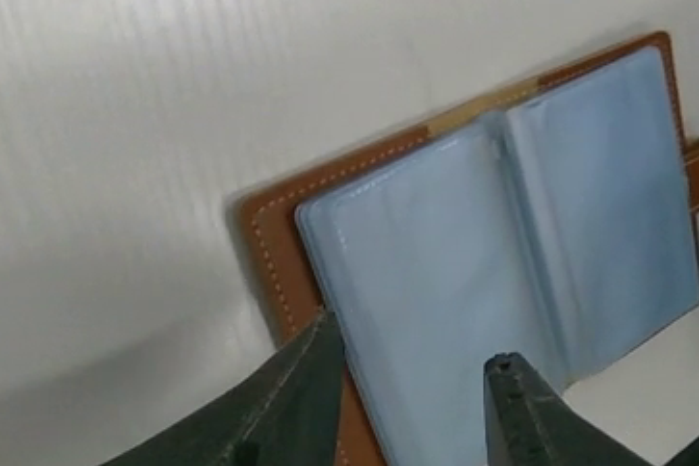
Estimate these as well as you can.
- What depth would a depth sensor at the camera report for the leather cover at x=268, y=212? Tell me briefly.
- Somewhere near 0.180 m.
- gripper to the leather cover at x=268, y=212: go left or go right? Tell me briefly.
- Confirmed: left.
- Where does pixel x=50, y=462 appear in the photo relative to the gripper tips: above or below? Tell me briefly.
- Pixel x=50, y=462 appears below the gripper tips in the photo.
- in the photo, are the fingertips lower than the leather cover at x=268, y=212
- Yes.
